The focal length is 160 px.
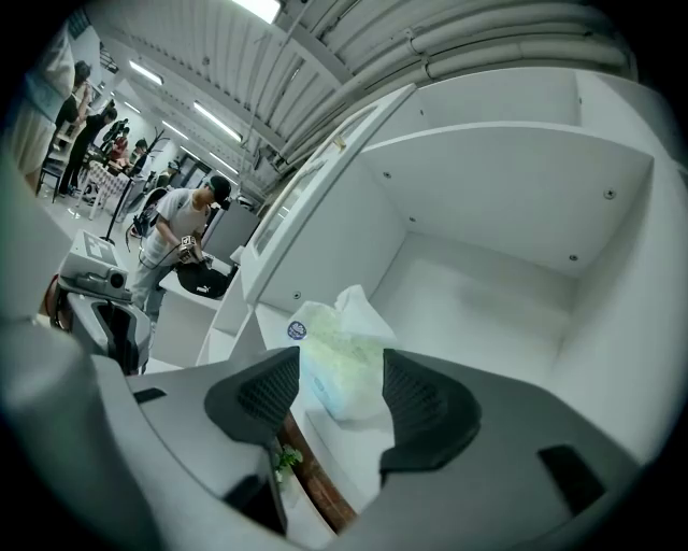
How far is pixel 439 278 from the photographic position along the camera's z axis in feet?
1.014

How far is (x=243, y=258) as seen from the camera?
396 mm

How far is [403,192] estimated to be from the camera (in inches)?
11.09

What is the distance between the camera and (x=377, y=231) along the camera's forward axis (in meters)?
0.344

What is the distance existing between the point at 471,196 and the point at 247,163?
492.6 cm

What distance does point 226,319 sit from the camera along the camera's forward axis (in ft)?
1.508

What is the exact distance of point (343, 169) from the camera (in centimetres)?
25.5

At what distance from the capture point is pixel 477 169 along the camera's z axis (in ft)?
0.482

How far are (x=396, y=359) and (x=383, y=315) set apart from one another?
301 millimetres

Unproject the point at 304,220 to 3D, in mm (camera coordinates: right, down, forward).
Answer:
(-58, -81, 249)

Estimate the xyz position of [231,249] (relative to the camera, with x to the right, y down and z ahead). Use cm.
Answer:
(-160.4, -31.9, 210.2)

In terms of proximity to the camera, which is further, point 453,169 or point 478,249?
point 478,249

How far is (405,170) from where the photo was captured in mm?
230

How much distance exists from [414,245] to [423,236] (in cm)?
3.3

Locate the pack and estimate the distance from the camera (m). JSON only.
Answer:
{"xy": [339, 356], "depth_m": 0.143}

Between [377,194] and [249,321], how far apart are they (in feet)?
1.112

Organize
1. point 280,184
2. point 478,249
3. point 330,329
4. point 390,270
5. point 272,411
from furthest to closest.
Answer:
point 280,184 > point 390,270 > point 478,249 > point 330,329 > point 272,411

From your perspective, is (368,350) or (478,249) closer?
(368,350)
